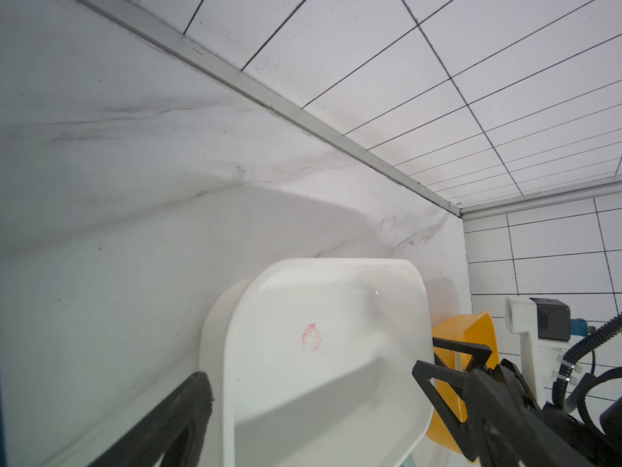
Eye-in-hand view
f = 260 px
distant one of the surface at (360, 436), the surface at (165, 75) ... the surface at (360, 436)
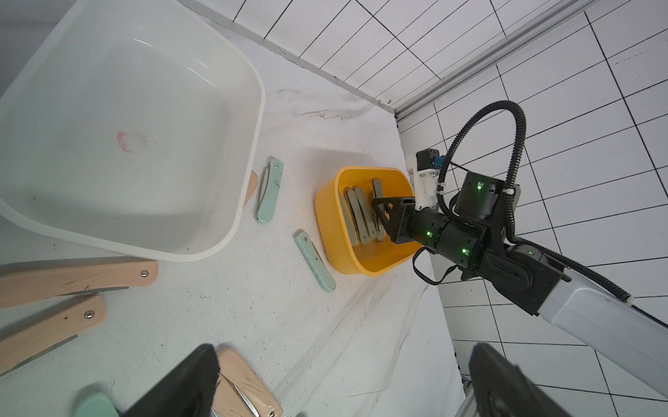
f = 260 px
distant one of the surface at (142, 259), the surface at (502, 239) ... the surface at (502, 239)
